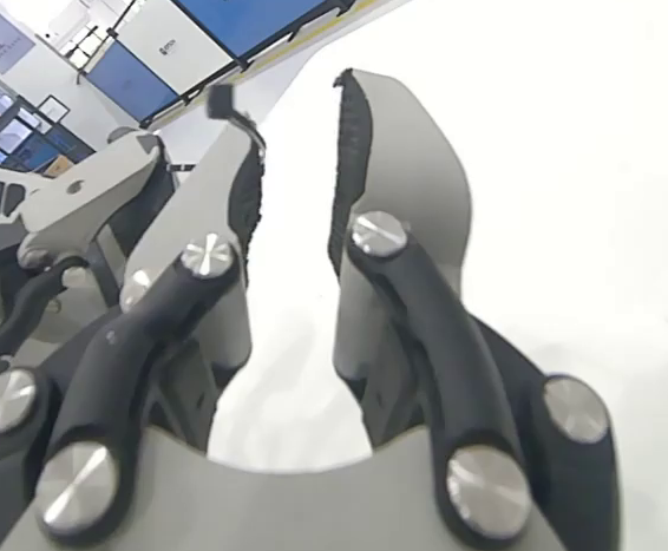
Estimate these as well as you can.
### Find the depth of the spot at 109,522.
6.4 centimeters

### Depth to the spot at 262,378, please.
36.9 centimeters

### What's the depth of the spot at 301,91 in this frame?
66.0 centimeters

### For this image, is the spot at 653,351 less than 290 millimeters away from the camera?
yes

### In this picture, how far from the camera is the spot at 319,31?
290.7 centimeters

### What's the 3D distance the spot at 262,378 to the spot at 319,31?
295.5 centimeters

